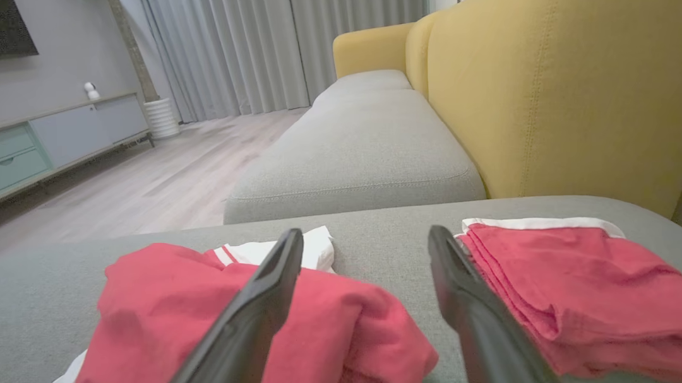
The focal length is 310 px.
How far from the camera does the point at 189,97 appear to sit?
3.91m

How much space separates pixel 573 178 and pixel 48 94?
3.36m

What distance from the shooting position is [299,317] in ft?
0.52

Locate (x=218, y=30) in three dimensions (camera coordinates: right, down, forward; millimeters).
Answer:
(-1333, -1751, 3570)

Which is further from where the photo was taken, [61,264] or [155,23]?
[155,23]

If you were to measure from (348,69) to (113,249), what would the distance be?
104.31 inches

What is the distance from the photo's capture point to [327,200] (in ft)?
2.06

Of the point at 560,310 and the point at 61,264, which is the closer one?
the point at 560,310

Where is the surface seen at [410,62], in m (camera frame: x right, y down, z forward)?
(0.462, -0.860, 2.101)

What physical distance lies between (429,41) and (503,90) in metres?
1.03

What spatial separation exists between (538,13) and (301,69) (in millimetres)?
3486

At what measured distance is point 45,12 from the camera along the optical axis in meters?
2.48

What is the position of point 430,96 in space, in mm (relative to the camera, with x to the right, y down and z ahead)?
(407, -430, 1421)

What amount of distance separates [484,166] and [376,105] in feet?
2.09

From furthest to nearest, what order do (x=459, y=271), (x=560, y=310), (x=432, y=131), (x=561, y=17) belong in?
(x=432, y=131) > (x=561, y=17) > (x=560, y=310) > (x=459, y=271)

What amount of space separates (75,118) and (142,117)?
2.155 feet

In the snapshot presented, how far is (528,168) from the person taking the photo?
509mm

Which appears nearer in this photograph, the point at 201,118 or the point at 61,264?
the point at 61,264

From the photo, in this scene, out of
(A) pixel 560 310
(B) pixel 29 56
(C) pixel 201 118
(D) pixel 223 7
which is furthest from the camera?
(C) pixel 201 118

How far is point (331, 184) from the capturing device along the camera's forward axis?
0.64 meters

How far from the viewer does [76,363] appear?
25.0cm

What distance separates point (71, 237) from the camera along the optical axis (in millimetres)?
1453

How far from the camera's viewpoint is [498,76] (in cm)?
55.0
